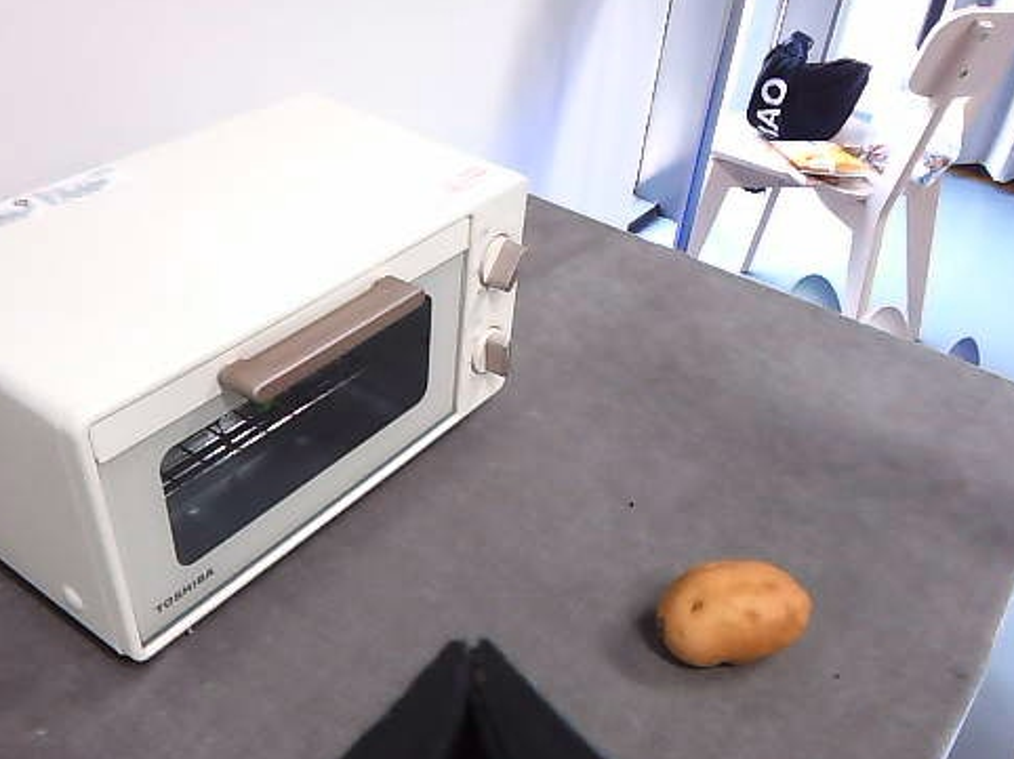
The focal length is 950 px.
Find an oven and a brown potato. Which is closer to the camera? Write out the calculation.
Oven: at (198, 354), depth ~ 47.1 cm
Brown potato: at (737, 612), depth ~ 56.8 cm
Depths: 47.1 < 56.8
Closer: oven
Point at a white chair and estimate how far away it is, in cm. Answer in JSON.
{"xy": [966, 55], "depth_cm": 162.8}
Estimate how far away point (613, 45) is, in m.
1.48
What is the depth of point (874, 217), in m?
1.88
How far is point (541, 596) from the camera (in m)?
0.64
